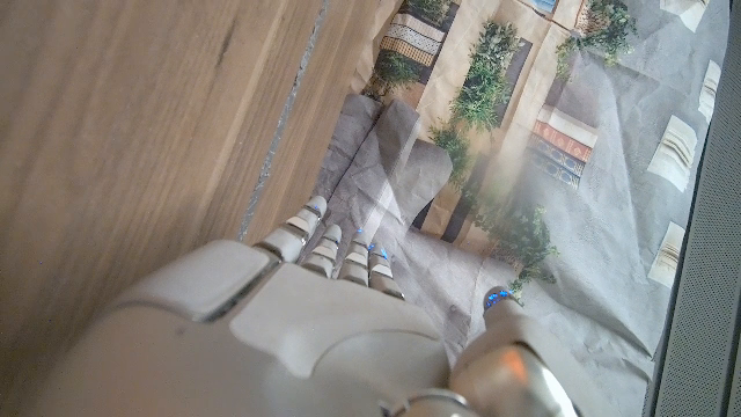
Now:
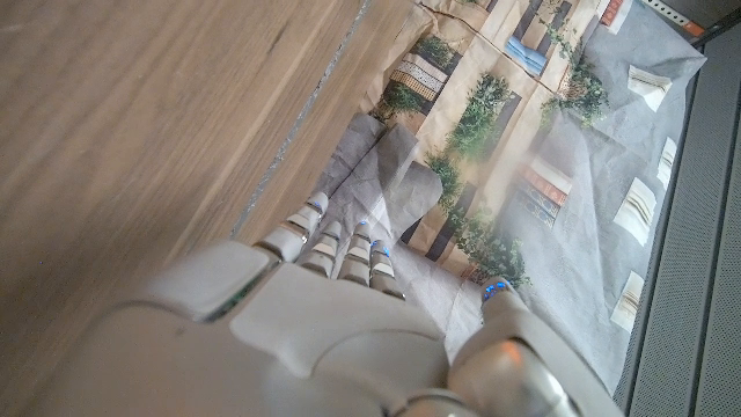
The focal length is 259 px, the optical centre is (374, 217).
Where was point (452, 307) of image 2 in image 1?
[474, 287]
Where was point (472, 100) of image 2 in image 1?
[476, 56]
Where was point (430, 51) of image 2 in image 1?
[421, 7]
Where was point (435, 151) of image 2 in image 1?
[440, 123]
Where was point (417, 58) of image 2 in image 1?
[408, 18]
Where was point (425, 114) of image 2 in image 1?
[424, 83]
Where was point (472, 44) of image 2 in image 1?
out of view
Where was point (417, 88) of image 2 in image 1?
[412, 54]
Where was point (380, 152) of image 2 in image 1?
[379, 134]
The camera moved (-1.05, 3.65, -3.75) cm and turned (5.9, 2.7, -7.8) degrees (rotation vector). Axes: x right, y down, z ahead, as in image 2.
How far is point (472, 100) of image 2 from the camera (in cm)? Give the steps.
Match in image 1: (476, 56)
Lens distortion: small, but non-square pixels can throw off triangulation
Depth by eye ≈ 65.3 cm
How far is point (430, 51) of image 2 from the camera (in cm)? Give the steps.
Match in image 1: (421, 7)
Lens distortion: small, but non-square pixels can throw off triangulation
Depth by eye ≈ 66.2 cm
